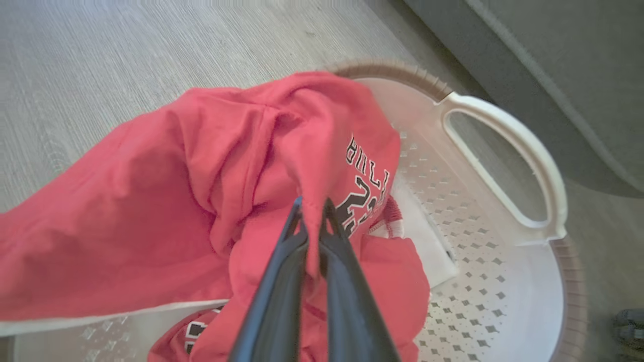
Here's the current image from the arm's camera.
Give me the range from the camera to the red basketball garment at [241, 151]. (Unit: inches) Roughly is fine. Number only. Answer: 5
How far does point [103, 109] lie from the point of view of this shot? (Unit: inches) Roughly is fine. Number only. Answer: 11
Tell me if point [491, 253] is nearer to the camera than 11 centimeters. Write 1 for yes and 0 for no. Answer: 0
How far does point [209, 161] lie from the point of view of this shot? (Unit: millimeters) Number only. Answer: 119
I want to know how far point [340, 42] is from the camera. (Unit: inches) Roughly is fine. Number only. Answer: 14
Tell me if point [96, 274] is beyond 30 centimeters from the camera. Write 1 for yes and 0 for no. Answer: 0
